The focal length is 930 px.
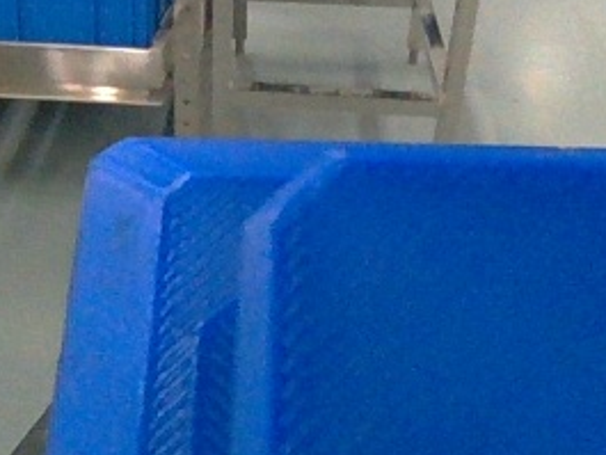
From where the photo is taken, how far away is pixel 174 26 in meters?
1.680

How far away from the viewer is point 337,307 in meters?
0.068

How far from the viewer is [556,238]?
6.7 centimetres

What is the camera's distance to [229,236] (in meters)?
0.074

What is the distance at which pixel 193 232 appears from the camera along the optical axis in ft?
0.248
